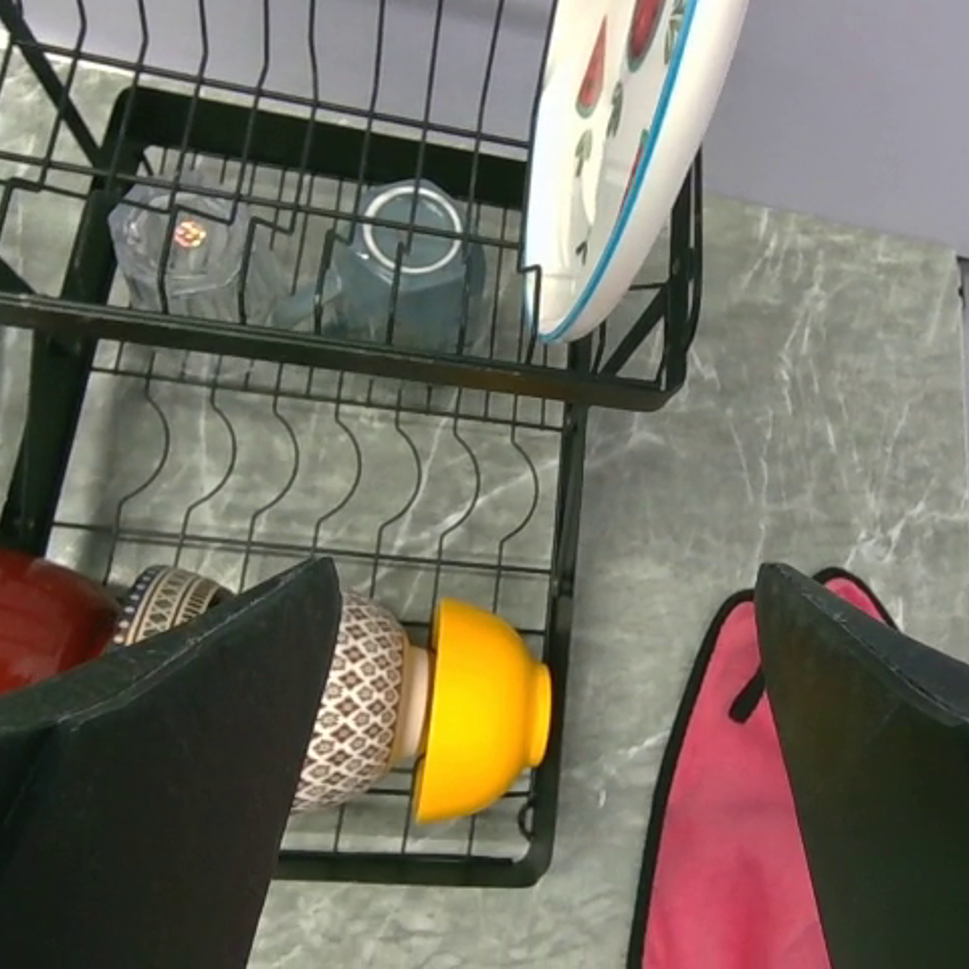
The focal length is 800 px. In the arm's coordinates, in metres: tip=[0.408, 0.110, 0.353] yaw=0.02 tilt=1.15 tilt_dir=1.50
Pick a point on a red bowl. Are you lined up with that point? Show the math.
Red bowl: at (11, 620)
Spot straight below the gripper: (465, 647)
Offset right in the picture ≈ -0.191 m
Offset up in the picture ≈ 0.007 m
Picture right, in the arm's axes = (cos(yaw), sin(yaw)) = (cos(0.02), sin(0.02)) = (1.000, 0.020)
Picture up, in the arm's axes = (-sin(yaw), cos(yaw)) = (-0.020, 1.000)
Move = offset right × picture right + offset up × picture up = -0.191 × (1.000, 0.020) + 0.007 × (-0.020, 1.000) = (-0.191, 0.003) m
Goal = tip + move = (0.408, 0.110) + (-0.191, 0.003) = (0.217, 0.113) m
Distance to move = √((-0.191)² + 0.003²) = 0.191 m
Lined up (within 0.02 m)? 0.191 ≥ 0.02, so no
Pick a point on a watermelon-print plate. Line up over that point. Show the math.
Watermelon-print plate: at (632, 75)
Spot straight below the gripper: (465, 647)
Offset right in the picture ≈ 0.034 m
Offset up in the picture ≈ 0.163 m
Picture right, in the arm's axes = (cos(yaw), sin(yaw)) = (cos(0.02), sin(0.02)) = (1.000, 0.020)
Picture up, in the arm's axes = (-sin(yaw), cos(yaw)) = (-0.020, 1.000)
Move = offset right × picture right + offset up × picture up = 0.034 × (1.000, 0.020) + 0.163 × (-0.020, 1.000) = (0.031, 0.164) m
Goal = tip + move = (0.408, 0.110) + (0.031, 0.164) = (0.439, 0.274) m
Distance to move = √(0.031² + 0.164²) = 0.167 m
Already lined up (within 0.02 m)? 0.167 ≥ 0.02, so no
